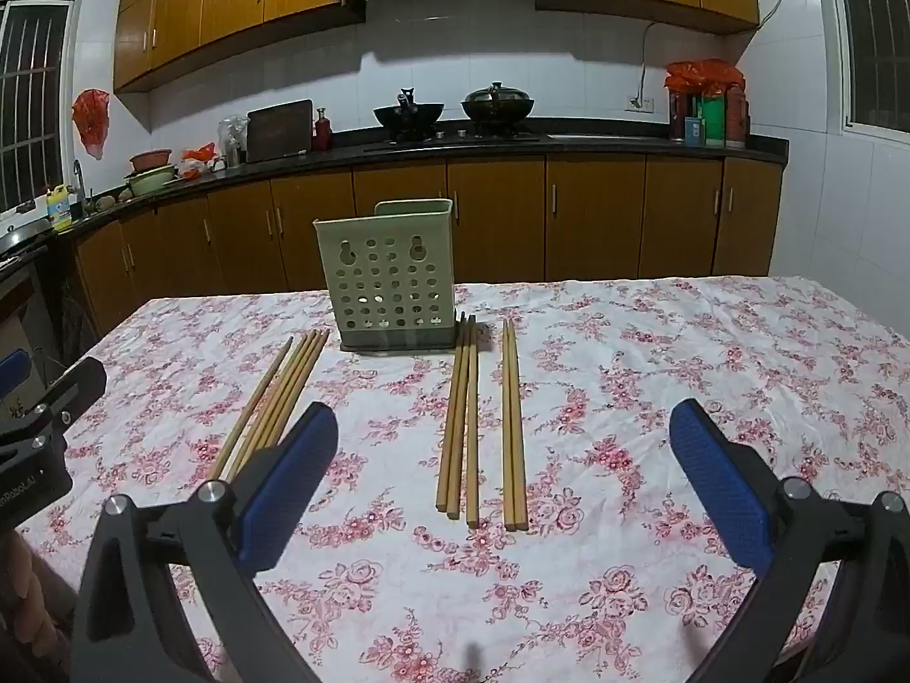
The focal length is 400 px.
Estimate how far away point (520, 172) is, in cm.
149.2
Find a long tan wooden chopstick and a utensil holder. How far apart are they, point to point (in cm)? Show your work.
Long tan wooden chopstick: pixel (263, 382), depth ~ 34.0 cm
Utensil holder: pixel (390, 262), depth ~ 36.9 cm
Offset across the image ~ 17.6 cm
Depth offset = 36.9 - 34.0 = 2.9 cm
Straight-line distance = sqrt(offset across the image**2 + depth offset**2) = sqrt(17.6**2 + 2.9**2) = 17.8 cm
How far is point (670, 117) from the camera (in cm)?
190.2
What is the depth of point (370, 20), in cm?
165.5
